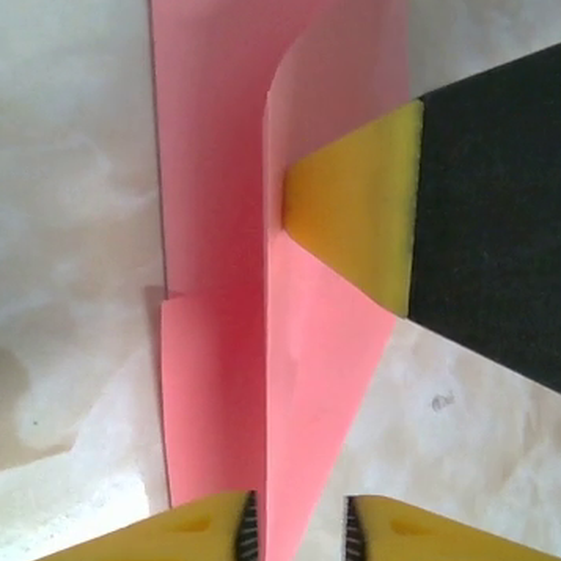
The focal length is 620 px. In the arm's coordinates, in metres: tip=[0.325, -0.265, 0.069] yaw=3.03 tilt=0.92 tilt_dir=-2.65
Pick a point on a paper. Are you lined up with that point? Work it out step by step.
Paper: pixel (278, 13)
Spot straight below the gripper: (115, 461)
Gap right in the image ≈ 0.043 m
Gap up in the image ≈ 0.109 m
Image right, in the arm's axes = (cos(yaw), sin(yaw)) = (cos(3.03), sin(3.03)) = (-0.994, 0.111)
Image up, in the arm's axes = (-sin(yaw), cos(yaw)) = (-0.111, -0.994)
Move = gap right × image right + gap up × image up = 0.043 × (-0.994, 0.111) + 0.109 × (-0.111, -0.994) = (-0.055, -0.104) m
Target = tip + move = (0.325, -0.265) + (-0.055, -0.104) = (0.270, -0.369) m
Length of the move = √((-0.055)² + (-0.104)²) = 0.118 m
Lined up (within 0.02 m)? 0.118 ≥ 0.02, so no
